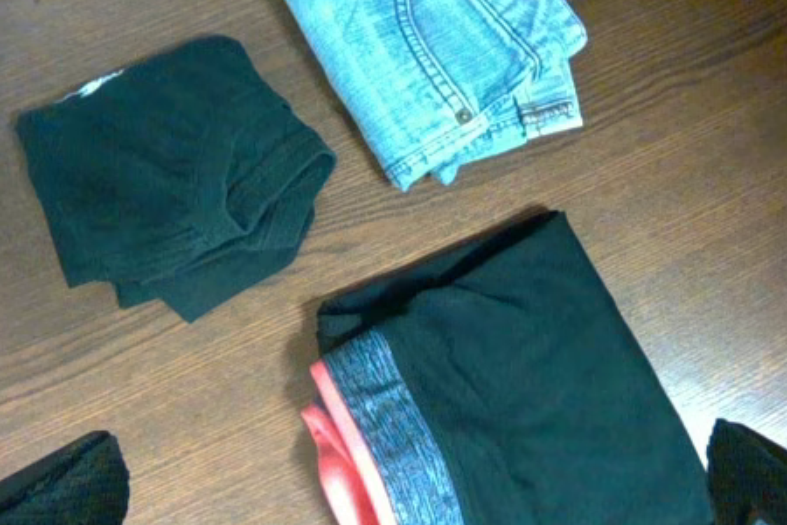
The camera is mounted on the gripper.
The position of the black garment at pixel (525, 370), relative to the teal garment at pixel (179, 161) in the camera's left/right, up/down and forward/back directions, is 21 centimeters to the right, 12 centimeters down and 0 centimeters back.
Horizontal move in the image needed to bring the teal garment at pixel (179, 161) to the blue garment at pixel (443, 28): right.
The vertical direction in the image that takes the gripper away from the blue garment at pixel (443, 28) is down.
